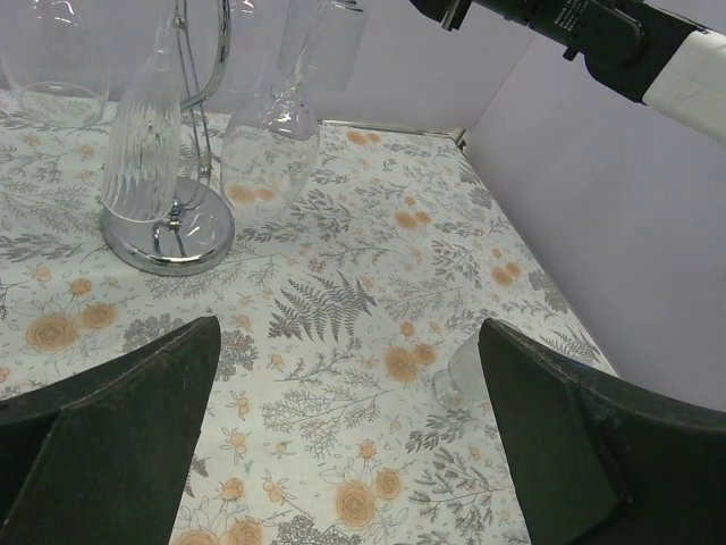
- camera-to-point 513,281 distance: 729 mm
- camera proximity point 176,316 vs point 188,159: Point 176,316
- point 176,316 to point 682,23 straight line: 497 mm
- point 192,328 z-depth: 129 mm
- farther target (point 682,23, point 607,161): Point 607,161
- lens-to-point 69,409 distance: 73 mm
